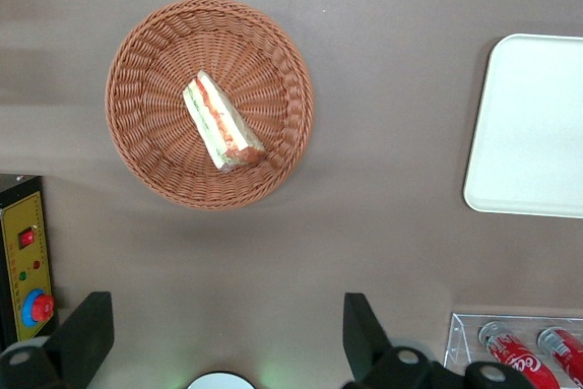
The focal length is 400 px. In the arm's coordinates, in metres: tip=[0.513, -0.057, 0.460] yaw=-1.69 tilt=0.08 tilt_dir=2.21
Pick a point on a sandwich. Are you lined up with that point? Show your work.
Sandwich: at (220, 121)
Going straight down, the gripper lands at: (267, 143)
Gap right in the image: about -0.057 m
Gap up in the image: about 0.040 m
Image right, in the arm's axes = (cos(yaw), sin(yaw)) = (cos(-1.69), sin(-1.69)) = (-0.119, -0.993)
Image up, in the arm's axes = (-sin(yaw), cos(yaw)) = (0.993, -0.119)
Move = gap right * image right + gap up * image up = -0.057 * (-0.119, -0.993) + 0.040 * (0.993, -0.119) = (0.047, 0.052) m
Goal = tip + move = (0.513, -0.057) + (0.047, 0.052) = (0.560, -0.005) m
Length of the move = sqrt(0.047^2 + 0.052^2) = 0.070 m
Lined up (within 0.02 m)? 0.070 >= 0.02, so no
